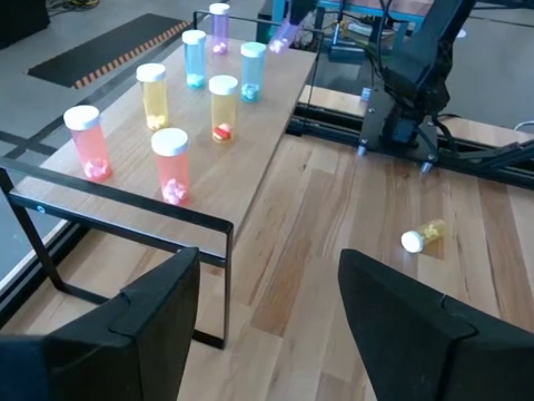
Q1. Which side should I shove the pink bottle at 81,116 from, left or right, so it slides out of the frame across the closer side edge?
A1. Right

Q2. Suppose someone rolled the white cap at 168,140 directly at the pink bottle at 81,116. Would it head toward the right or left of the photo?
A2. Left

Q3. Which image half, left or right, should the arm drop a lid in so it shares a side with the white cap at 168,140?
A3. Left

